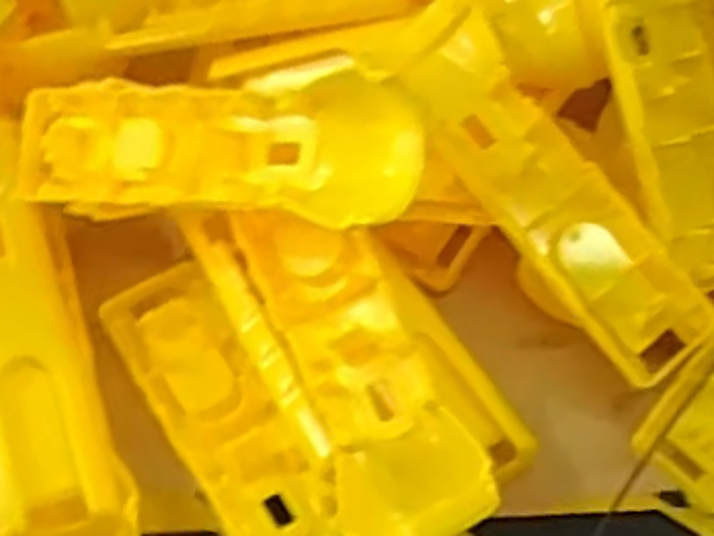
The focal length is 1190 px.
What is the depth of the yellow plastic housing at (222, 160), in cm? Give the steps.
Opposite edges: (21, 150), (425, 150)
Real size: about 14.1 cm
Size in pixels = 425 - 21 = 404 px
Depth = focal length * real size / size in pixels = 1190 * 14.1 / 404 = 41.5 cm
